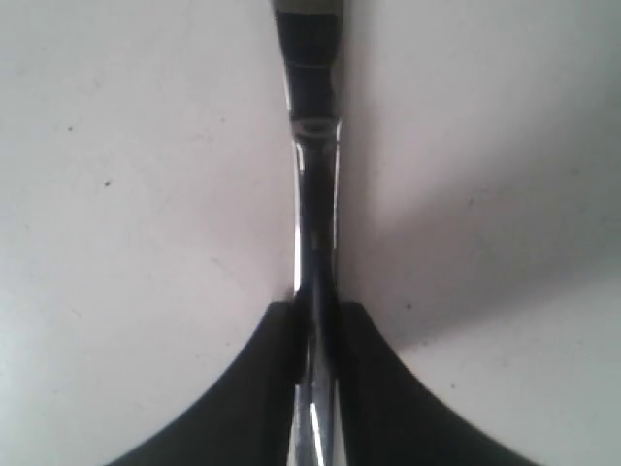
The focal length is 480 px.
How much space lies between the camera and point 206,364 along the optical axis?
0.111 metres

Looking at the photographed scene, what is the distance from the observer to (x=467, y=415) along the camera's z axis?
0.364ft

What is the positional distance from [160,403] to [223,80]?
79 mm

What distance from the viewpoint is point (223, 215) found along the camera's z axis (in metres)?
0.097

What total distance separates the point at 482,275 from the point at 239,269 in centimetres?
5.0

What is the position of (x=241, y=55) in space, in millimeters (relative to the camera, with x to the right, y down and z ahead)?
(-12, -28, 85)

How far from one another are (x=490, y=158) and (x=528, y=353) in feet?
0.148

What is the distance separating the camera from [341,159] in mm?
92

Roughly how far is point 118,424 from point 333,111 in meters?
0.094

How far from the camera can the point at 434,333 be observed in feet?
0.340

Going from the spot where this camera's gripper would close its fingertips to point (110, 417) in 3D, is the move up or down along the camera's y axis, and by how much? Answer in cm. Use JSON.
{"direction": "down", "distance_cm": 1.9}

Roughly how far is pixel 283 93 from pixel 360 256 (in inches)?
1.42

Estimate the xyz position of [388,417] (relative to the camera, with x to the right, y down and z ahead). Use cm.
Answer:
(1.2, 3.0, 7.0)

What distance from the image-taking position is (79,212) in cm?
9.9

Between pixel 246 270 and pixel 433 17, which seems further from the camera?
pixel 246 270

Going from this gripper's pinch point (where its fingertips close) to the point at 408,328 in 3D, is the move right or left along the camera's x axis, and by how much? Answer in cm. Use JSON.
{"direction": "right", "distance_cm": 2.0}

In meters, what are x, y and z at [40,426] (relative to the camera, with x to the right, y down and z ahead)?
(-0.068, 0.055, 0.122)

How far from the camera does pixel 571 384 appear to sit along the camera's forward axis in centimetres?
10.5

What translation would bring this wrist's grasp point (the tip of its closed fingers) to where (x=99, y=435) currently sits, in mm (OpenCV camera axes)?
(-55, 25, 2)

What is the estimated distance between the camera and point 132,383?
0.115 m

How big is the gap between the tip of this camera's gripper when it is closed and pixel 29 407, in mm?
73

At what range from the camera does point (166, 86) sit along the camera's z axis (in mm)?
88

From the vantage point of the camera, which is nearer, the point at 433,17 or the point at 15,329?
the point at 433,17

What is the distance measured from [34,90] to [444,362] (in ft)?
0.328
